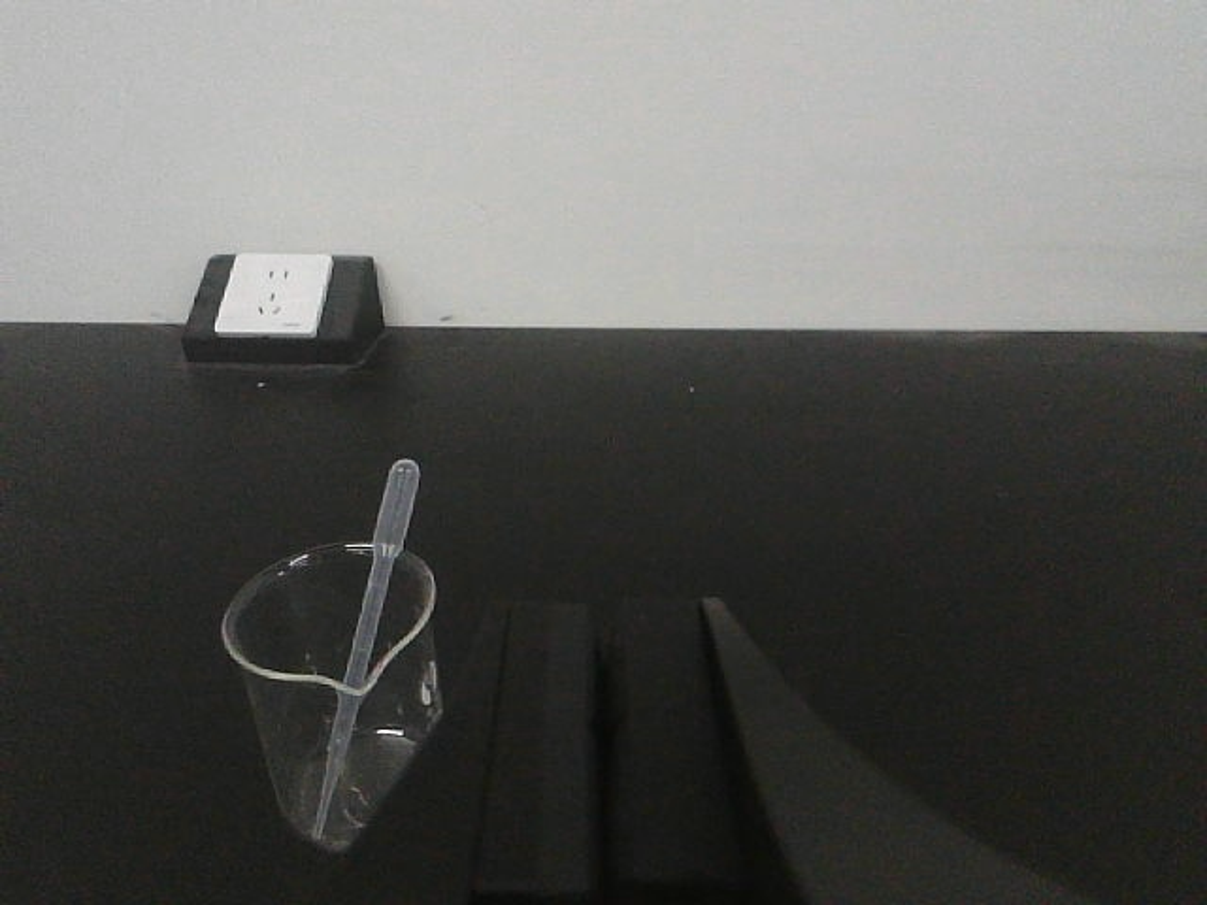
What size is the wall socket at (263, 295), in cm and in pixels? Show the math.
Real size ≈ 8.7 cm
Edges: (224, 294), (326, 297)
Apparent size = √((326 − 224)² + (297 − 294)²) = 102 px
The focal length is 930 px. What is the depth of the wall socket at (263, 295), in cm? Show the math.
Depth = focal length × real size ÷ apparent size = 930 × 8.7 ÷ 102 = 79.3 cm
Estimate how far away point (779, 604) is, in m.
0.500
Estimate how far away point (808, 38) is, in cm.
72.5
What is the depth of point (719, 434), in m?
0.667
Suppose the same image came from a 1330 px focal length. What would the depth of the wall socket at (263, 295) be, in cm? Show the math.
Depth = focal length × real size ÷ apparent size = 1330 × 8.7 ÷ 102 = 113.4 cm
